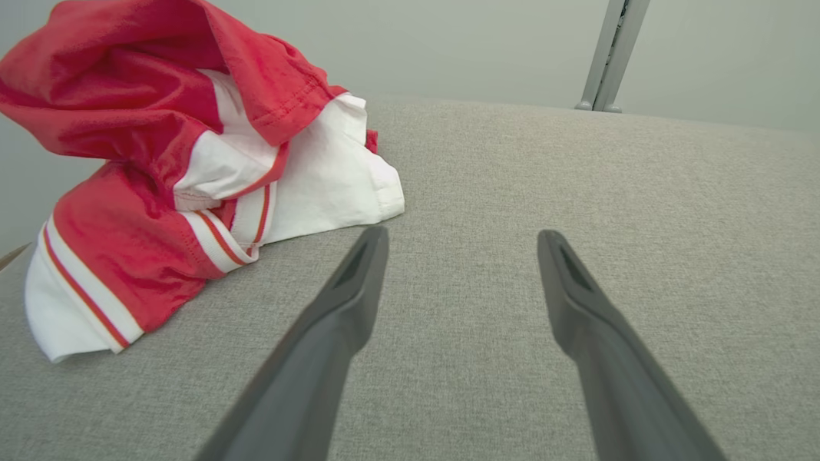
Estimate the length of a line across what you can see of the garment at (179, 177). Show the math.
Real size ≈ 16.1 cm
Endpoints: (92, 0), (226, 273)
Size in the image = √((226 − 92)² + (273 − 0)²) = 304 px
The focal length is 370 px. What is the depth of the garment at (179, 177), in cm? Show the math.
Distance = focal length × real size ÷ size in the image = 370 × 16.1 ÷ 304 = 19.6 cm
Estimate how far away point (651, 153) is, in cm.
38.2
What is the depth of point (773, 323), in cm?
23.2
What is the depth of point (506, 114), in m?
0.447
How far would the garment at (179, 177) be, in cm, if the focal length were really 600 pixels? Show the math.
Distance = focal length × real size ÷ size in the image = 600 × 16.1 ÷ 304 = 31.8 cm
